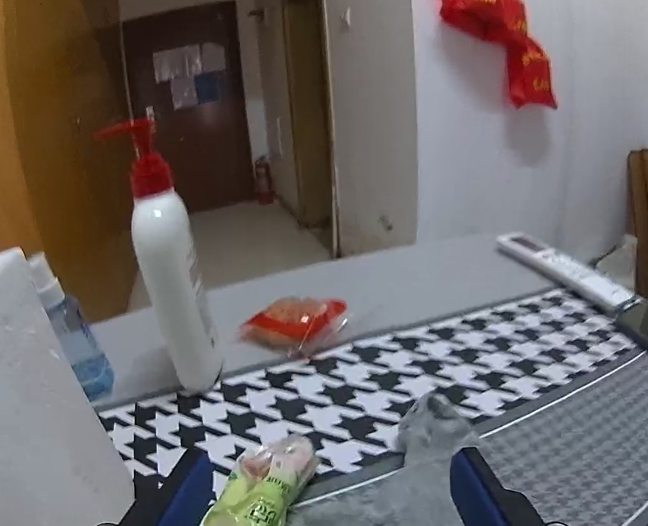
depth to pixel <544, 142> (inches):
55.1
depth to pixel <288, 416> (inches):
9.8
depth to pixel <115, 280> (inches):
75.6
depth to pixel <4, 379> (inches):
4.0
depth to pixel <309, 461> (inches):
7.5
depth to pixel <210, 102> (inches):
132.3
